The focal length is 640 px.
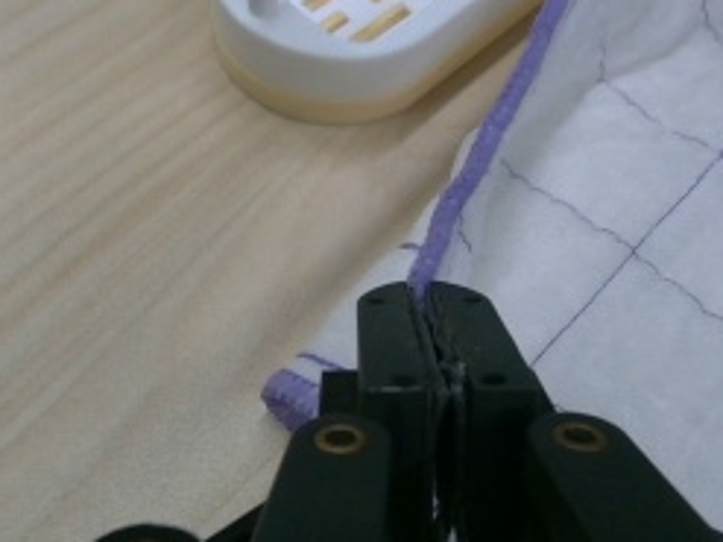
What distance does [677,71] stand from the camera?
0.626 feet

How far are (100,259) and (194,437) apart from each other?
0.164 ft

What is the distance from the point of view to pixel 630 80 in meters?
0.19

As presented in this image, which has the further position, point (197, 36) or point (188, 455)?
point (197, 36)

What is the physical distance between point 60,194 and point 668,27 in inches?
7.15

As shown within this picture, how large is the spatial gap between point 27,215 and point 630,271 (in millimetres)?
151

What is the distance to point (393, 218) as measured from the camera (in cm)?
16.3

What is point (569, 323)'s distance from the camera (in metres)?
0.15

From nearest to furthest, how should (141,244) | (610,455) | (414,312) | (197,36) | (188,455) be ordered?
(610,455) < (414,312) < (188,455) < (141,244) < (197,36)

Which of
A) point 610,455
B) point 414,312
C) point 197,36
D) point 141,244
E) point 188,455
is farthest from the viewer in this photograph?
point 197,36

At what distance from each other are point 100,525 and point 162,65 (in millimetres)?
122

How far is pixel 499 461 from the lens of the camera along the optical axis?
75 millimetres

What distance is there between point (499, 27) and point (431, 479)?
15.2 cm

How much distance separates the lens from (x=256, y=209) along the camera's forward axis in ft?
0.53

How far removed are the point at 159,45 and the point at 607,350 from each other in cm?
14.7

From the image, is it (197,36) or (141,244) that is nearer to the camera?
(141,244)

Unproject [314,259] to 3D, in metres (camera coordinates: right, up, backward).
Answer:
(-0.011, 0.003, -0.157)

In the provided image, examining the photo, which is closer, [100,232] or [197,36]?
[100,232]

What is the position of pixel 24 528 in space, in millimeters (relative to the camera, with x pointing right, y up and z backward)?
(-67, -51, -125)

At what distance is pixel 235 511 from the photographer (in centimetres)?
12.9

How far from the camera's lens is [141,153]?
0.549 ft

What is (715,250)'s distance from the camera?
16.5 cm

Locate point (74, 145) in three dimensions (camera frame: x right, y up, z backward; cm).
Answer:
(-7.5, 3.3, -16.7)
